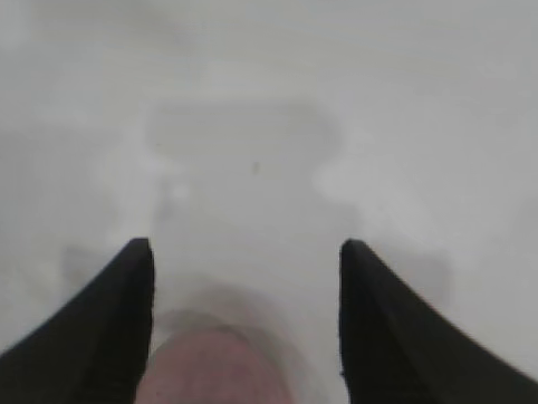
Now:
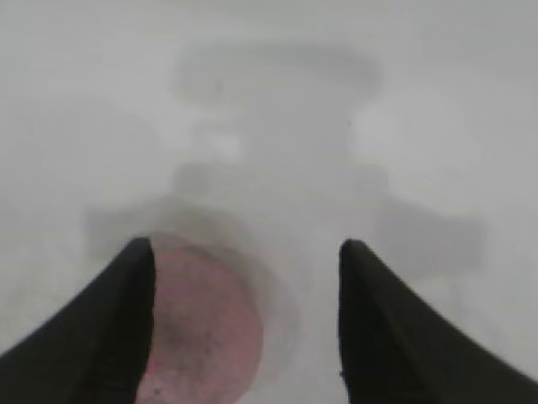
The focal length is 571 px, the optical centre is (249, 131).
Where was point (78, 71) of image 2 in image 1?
[119, 142]
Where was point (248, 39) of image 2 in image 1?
[286, 117]
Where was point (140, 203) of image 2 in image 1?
[173, 276]
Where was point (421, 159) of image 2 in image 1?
[451, 239]
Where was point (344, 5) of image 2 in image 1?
[378, 89]
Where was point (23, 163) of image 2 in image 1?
[57, 232]
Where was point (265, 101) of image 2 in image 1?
[301, 177]
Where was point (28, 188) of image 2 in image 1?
[60, 257]
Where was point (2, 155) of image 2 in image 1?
[36, 223]
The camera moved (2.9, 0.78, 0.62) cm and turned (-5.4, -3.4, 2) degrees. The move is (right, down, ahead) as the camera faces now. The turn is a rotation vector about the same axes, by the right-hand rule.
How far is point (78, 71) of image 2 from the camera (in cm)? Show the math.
Same point in image 1: (119, 142)
Lens distortion: small
With the camera's turn undone = (119, 142) rotated by (5.4, 3.4, -2) degrees = (153, 92)
Parallax in x = 153 - 78 = 75 px
Pixels from centre = 153 - 249 = -96 px
Depth = (focal length · move right - pixels from centre · move ahead) / parallax = (571 · 2.9 - (-96) · 0.62) / 75 = (1655.9 - (-59.52)) / 75 = 1715.42 / 75 = 22.9 cm
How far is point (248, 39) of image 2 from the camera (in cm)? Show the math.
Same point in image 1: (286, 117)
Lens distortion: small
With the camera's turn undone = (286, 117) rotated by (5.4, 3.4, -2) degrees = (319, 61)
Parallax in x = 319 - 248 = 71 px
Pixels from centre = 319 - 249 = 70 px
Depth = (focal length · move right - pixels from centre · move ahead) / parallax = (571 · 2.9 - 70 · 0.62) / 71 = (1655.9 - 43.4) / 71 = 1612.5 / 71 = 22.7 cm
